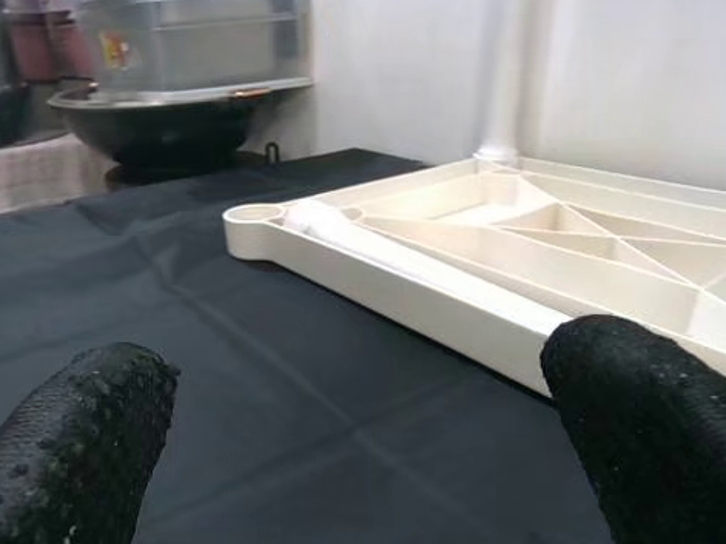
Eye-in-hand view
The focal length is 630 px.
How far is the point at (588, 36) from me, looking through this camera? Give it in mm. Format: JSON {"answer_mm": 673}
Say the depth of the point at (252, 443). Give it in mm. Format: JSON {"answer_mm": 303}
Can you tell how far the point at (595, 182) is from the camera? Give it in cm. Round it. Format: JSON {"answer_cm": 65}
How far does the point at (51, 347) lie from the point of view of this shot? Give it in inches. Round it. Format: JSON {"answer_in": 15}
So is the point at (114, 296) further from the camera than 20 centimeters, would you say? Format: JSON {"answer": true}
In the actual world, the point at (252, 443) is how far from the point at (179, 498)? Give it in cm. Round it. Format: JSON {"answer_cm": 5}
